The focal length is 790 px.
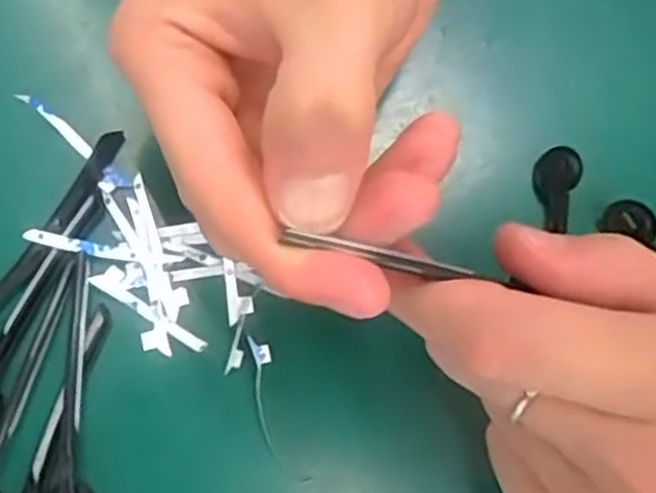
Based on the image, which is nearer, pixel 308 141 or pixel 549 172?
pixel 308 141

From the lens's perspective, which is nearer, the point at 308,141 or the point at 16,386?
the point at 308,141

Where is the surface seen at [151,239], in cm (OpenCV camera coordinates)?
(-5.0, -0.2, 22.2)

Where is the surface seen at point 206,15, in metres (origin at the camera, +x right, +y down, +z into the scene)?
(-0.028, -0.053, 0.176)

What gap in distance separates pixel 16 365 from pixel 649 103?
0.230 meters

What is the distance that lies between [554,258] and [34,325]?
0.445 ft

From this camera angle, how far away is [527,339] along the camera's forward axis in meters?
0.164

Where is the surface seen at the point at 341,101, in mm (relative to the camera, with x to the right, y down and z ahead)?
(3, -28, 151)

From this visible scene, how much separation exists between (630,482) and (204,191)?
0.336 ft

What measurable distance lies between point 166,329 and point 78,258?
0.032 m

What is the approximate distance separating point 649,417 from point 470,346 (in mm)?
35

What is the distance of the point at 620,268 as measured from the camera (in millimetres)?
186

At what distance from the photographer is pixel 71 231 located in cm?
21.9

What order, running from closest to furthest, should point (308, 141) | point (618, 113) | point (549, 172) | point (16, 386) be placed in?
point (308, 141), point (16, 386), point (549, 172), point (618, 113)

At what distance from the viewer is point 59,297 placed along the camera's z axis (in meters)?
0.217

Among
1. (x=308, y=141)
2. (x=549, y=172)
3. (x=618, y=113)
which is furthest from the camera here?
(x=618, y=113)

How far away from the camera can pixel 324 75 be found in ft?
0.493

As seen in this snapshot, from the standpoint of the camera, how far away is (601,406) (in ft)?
0.546

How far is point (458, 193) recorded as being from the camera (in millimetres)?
302

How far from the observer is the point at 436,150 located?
0.175m

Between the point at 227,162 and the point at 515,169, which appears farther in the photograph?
the point at 515,169

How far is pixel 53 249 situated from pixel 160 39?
0.244 ft

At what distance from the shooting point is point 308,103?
149 millimetres
